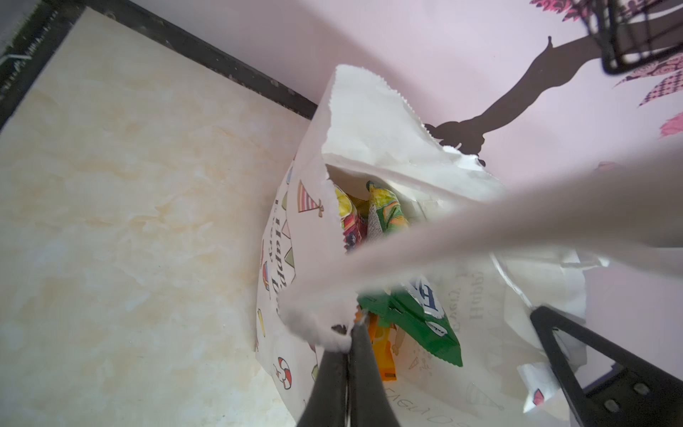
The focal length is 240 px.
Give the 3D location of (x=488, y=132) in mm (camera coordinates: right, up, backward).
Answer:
(250, 116, -416)

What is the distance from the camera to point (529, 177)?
0.52 metres

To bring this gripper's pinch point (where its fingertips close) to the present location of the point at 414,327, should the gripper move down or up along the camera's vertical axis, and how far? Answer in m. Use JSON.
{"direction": "down", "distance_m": 0.049}

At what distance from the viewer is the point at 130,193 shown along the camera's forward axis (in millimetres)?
270

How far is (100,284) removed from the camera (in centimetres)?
24.7

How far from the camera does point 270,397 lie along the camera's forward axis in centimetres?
29.9

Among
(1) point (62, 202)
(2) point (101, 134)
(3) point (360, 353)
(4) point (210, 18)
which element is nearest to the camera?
(3) point (360, 353)

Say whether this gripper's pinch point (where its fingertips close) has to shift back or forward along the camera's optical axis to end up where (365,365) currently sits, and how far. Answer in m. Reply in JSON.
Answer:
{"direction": "back", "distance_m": 0.024}

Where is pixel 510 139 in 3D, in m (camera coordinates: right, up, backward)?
(0.294, 0.106, -0.423)

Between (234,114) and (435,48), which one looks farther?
(234,114)

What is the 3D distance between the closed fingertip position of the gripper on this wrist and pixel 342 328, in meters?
0.01

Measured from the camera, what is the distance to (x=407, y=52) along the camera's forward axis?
1.008 ft

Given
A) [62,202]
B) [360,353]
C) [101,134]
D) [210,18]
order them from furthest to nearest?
[210,18], [101,134], [62,202], [360,353]

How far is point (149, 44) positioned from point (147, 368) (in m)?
0.36

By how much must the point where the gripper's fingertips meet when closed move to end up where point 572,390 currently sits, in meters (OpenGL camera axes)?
(0.170, -0.080, -0.084)

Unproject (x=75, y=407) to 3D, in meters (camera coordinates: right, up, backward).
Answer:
(-0.255, -0.181, -0.227)

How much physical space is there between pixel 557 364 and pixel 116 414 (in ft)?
1.33

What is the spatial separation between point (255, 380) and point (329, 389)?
297 millimetres

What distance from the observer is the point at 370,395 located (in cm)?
6.0

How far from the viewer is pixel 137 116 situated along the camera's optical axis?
0.934 feet

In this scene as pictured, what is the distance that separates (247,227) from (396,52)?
0.956 feet

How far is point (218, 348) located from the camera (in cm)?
28.3

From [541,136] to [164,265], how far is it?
58.1 cm

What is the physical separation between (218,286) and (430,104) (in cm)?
38.9

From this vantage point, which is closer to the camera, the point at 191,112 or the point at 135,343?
the point at 135,343

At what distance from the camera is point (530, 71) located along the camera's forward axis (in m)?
0.30

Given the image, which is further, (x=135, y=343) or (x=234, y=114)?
(x=234, y=114)
